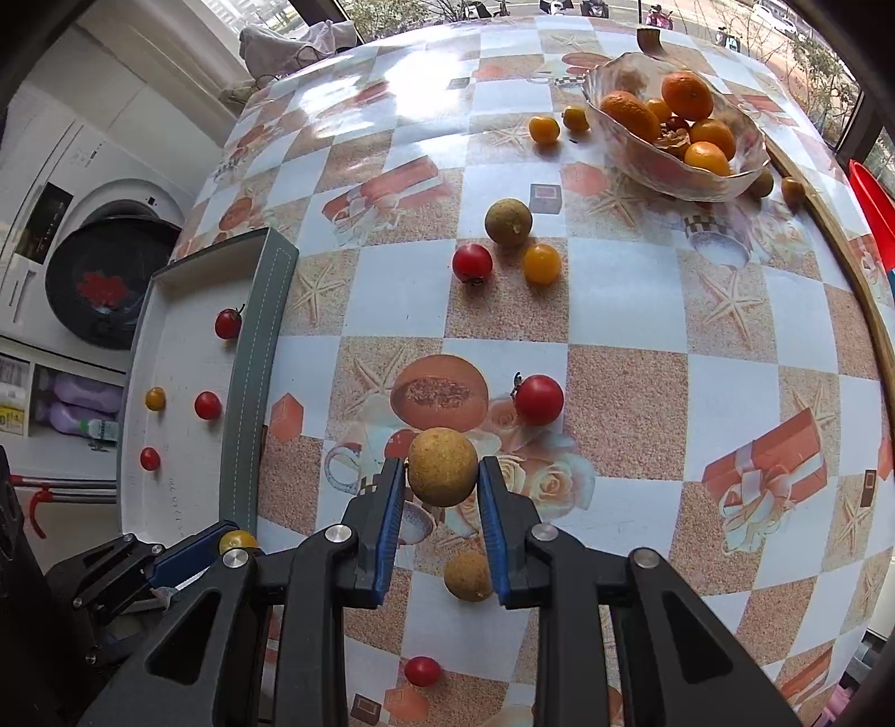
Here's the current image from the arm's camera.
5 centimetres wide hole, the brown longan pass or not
yes
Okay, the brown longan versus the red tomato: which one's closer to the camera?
the brown longan
